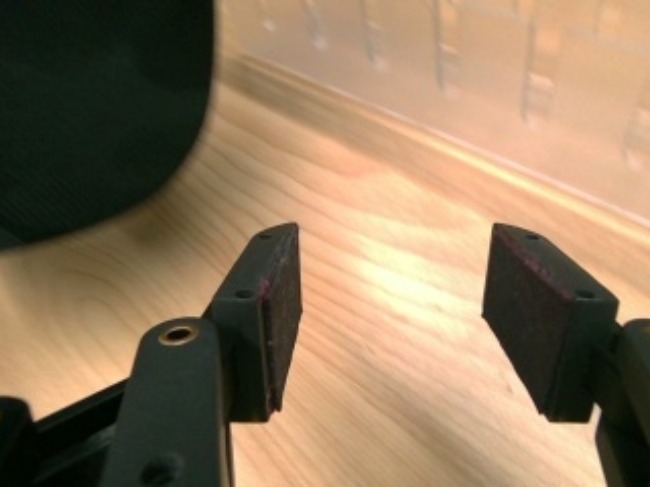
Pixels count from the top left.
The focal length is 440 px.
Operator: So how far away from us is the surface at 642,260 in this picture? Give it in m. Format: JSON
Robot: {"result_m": 0.160}
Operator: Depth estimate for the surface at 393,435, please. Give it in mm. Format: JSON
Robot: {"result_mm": 144}
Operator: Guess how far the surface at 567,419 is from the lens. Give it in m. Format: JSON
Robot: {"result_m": 0.077}
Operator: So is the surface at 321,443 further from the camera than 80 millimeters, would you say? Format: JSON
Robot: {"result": true}
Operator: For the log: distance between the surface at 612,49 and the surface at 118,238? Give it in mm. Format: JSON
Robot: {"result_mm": 213}
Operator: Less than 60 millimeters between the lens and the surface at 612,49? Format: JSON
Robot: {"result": false}
